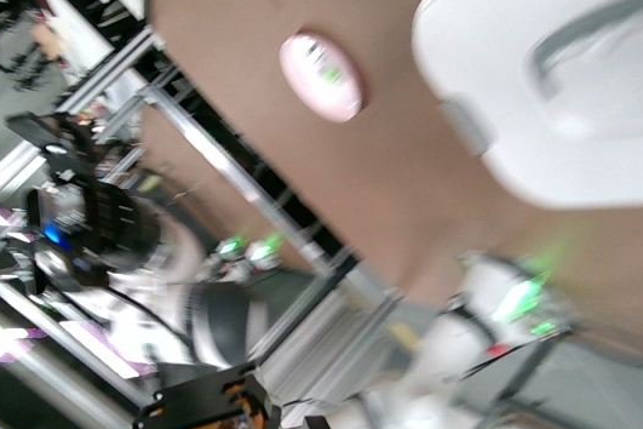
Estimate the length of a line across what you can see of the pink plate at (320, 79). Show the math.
Physical span ≈ 18.1 cm
Edge pixels: (292, 35), (353, 116)
Apparent span = sqrt((353 - 292)^2 + (116 - 35)^2) = 101 px
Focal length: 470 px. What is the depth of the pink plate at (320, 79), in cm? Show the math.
Distance = focal length * physical span / apparent span = 470 * 18.1 / 101 = 84.2 cm
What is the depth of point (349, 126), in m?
0.956
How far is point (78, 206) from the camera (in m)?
0.419
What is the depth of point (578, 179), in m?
0.416
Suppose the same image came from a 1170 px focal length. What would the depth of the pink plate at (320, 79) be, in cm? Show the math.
Distance = focal length * physical span / apparent span = 1170 * 18.1 / 101 = 209.7 cm
